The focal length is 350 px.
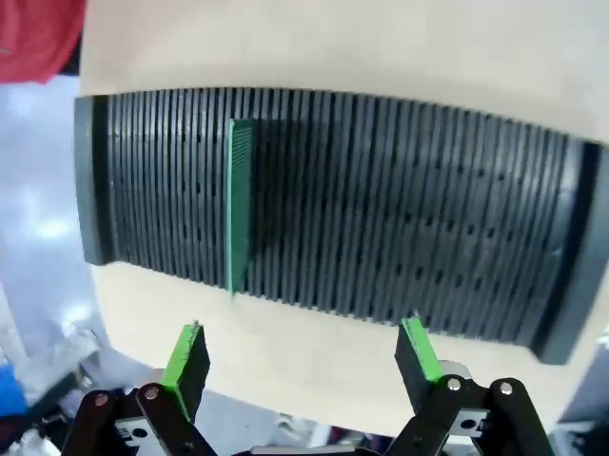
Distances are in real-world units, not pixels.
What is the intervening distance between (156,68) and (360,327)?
313 millimetres

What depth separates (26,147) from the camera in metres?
1.616

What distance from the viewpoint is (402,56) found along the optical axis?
0.232 meters

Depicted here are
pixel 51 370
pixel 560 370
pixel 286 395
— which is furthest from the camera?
pixel 51 370

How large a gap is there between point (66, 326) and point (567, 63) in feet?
9.002

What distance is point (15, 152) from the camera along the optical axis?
1669mm

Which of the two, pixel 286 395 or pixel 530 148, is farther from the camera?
pixel 286 395

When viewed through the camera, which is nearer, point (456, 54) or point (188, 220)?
point (456, 54)

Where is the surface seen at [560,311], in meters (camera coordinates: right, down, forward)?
(0.195, 0.059, 0.206)

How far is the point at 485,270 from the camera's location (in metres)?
0.235

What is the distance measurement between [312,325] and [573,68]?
324mm

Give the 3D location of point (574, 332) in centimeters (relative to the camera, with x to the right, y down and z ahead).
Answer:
(21.2, 7.9, 20.3)

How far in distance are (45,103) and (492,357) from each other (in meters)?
2.210

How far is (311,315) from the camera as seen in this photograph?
310mm

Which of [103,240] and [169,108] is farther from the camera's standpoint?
[103,240]

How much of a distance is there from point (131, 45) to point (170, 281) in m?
0.259

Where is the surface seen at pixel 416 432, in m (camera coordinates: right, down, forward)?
(0.029, 0.051, 0.074)

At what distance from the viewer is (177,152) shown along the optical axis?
284mm

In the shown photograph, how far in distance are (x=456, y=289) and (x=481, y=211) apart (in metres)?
0.064

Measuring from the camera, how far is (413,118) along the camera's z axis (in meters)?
0.223

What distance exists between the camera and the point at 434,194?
0.234m

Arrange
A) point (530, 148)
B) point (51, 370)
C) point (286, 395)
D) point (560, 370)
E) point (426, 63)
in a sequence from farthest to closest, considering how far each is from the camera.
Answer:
point (51, 370) → point (286, 395) → point (560, 370) → point (426, 63) → point (530, 148)

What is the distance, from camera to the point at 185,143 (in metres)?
0.279
